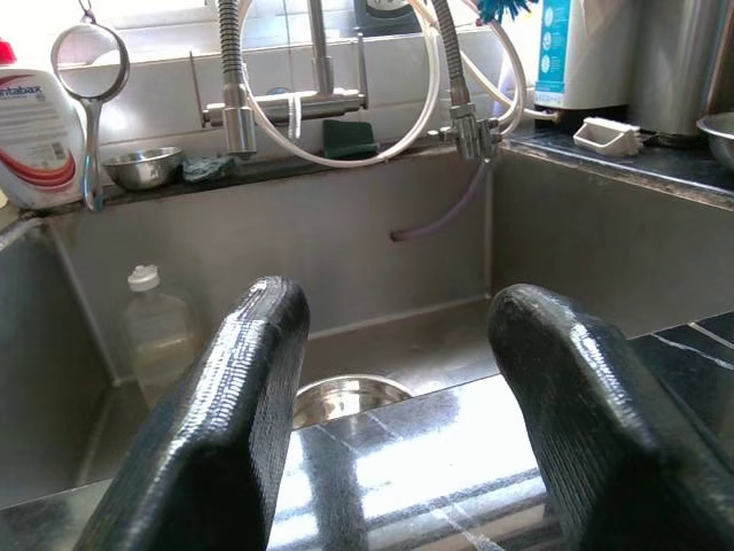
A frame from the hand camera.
The camera's distance to the spot at (x=410, y=305) is greater than its distance to the spot at (x=57, y=262) by 16.1 cm.
Between the spot at (x=57, y=262) and the spot at (x=590, y=180), the distance is 55.2 cm.
In this image, the depth of the spot at (x=326, y=371) is roughly 57.0 cm.
